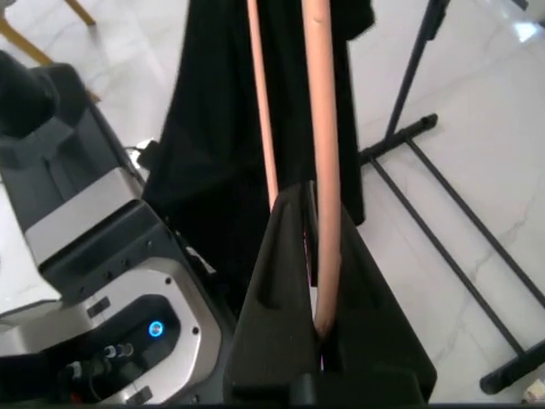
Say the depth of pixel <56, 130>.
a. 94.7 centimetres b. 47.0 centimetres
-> b.
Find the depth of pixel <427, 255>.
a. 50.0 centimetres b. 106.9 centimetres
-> b.
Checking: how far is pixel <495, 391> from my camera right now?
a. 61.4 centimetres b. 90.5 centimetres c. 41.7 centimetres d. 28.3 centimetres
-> b.
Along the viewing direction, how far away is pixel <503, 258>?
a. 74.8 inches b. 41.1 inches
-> b.
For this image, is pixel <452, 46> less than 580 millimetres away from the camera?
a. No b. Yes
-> a.
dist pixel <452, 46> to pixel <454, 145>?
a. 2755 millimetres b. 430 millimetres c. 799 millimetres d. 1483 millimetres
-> b.
